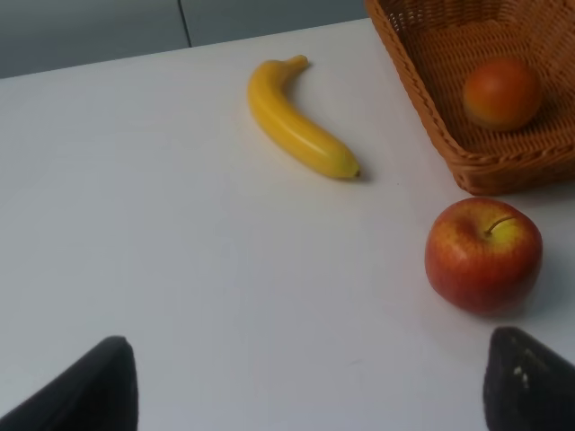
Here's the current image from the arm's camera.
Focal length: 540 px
Q: Tell me if the yellow banana is nearer to the camera than 96 cm. It may not be in the frame, in which case answer 'skip'.
A: Yes.
Q: Give me the range from the camera to point (x=186, y=135). Roughly is fine.
A: From the look of it, point (x=186, y=135) is 56 cm from the camera.
Q: Range to point (x=415, y=391)? Roughly is fine.
A: In camera coordinates, point (x=415, y=391) has a depth of 38 cm.
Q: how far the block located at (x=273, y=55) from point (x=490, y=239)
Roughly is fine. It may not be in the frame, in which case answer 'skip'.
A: skip
